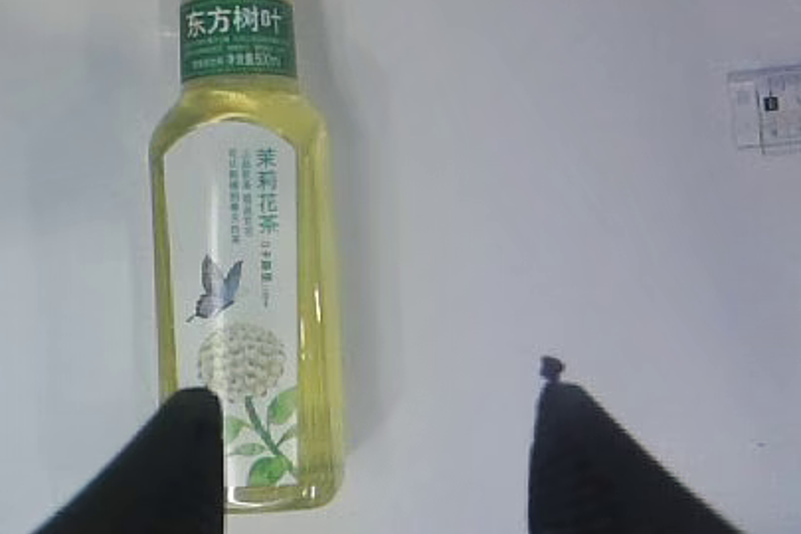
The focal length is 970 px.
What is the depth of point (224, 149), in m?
0.321
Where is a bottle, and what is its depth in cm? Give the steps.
Location: (242, 173)
Edges: (152, 215), (330, 207)
Size in the image = √((330 − 152)² + (215 − 207)²) = 178 px
Actual size ≈ 6.0 cm
Distance = focal length × actual size / size in the image = 970 × 6.0 / 178 = 32.7 cm
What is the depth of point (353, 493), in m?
0.376
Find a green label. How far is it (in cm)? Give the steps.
Location: (232, 34)
Edges: (183, 39), (294, 35)
Size in the image = √((294 − 183)² + (39 − 35)²) = 111 px
Actual size ≈ 3.9 cm
Distance = focal length × actual size / size in the image = 970 × 3.9 / 111 = 34.1 cm
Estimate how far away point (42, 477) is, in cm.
38.0
